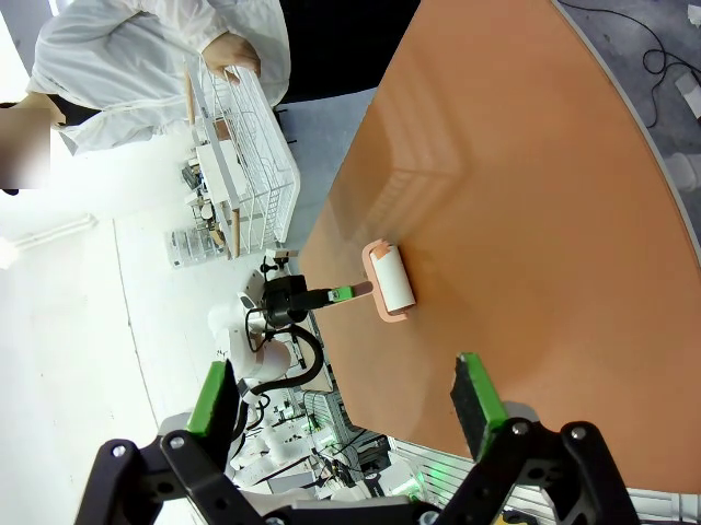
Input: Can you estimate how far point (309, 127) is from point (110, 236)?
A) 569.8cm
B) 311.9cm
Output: B
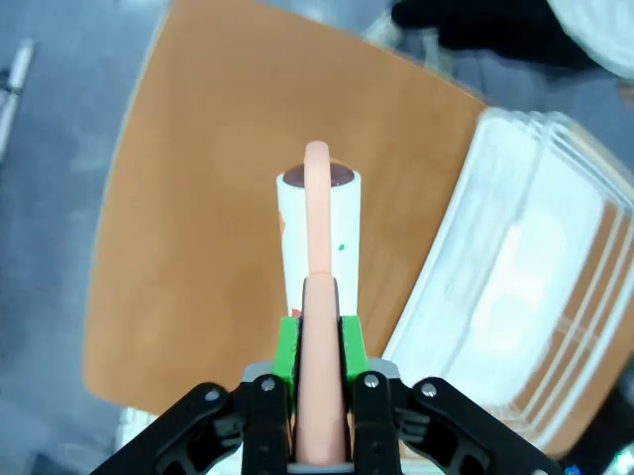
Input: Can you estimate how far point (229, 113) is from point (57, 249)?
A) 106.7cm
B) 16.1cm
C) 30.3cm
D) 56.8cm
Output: A
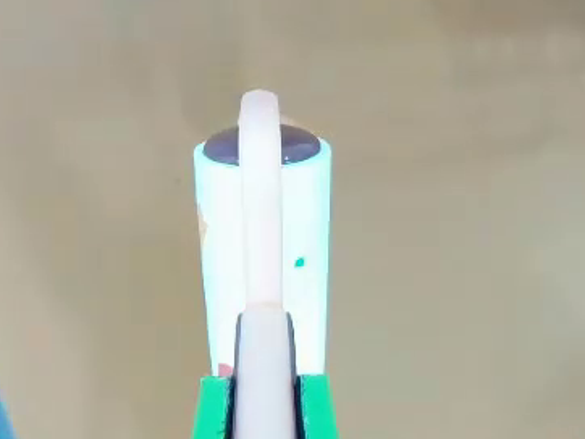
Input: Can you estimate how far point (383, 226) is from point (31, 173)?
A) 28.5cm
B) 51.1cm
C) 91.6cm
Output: A
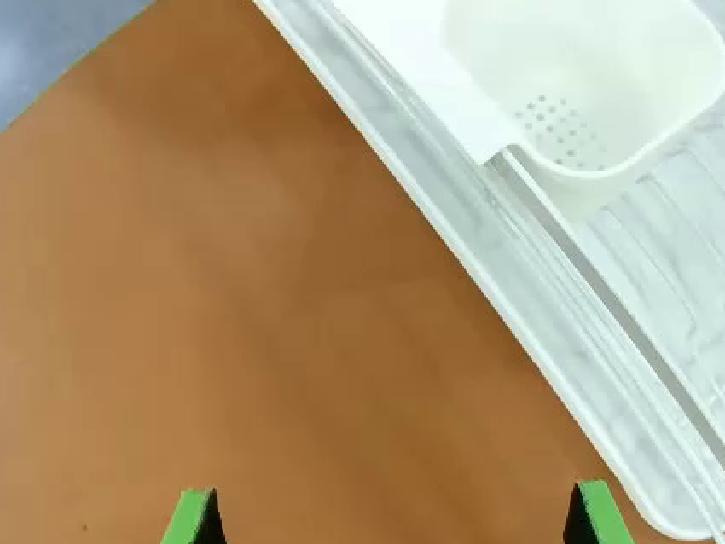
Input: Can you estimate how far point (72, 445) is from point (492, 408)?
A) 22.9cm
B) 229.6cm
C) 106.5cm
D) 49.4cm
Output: A
